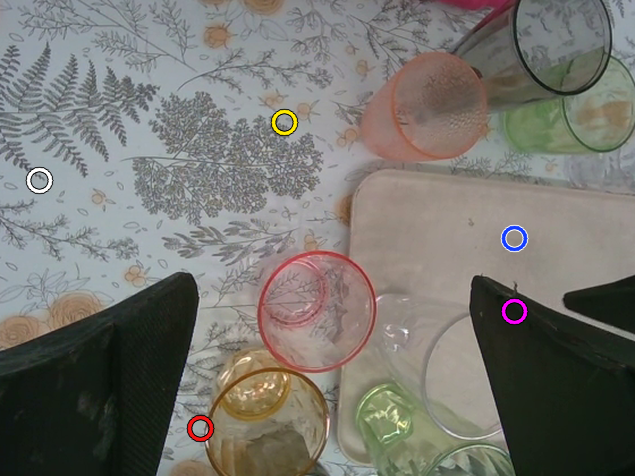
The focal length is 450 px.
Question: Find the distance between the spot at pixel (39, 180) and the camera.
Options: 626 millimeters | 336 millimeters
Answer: 336 millimeters

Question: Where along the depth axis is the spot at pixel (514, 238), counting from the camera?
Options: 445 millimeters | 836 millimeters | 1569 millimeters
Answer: 445 millimeters

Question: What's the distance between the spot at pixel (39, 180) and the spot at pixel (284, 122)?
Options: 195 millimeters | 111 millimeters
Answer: 195 millimeters

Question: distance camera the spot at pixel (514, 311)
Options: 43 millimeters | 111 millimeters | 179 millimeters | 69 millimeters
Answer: 111 millimeters

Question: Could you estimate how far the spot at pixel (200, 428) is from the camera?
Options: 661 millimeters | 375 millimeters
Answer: 375 millimeters

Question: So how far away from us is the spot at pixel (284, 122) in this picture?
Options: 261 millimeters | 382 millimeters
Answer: 382 millimeters

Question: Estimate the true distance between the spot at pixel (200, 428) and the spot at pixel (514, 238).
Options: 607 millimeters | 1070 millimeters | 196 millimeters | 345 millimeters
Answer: 345 millimeters

